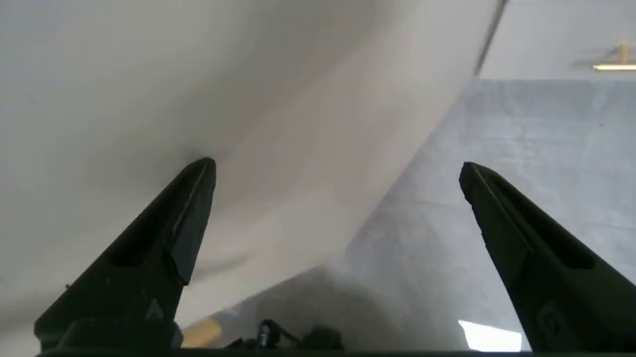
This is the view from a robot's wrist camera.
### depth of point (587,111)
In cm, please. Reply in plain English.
The depth is 60.4 cm.

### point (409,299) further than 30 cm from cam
Yes

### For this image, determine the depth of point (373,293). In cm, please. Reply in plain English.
Approximately 70.7 cm.

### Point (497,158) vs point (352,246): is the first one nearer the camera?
Yes

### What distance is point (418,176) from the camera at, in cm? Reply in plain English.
Depth: 70.1 cm.

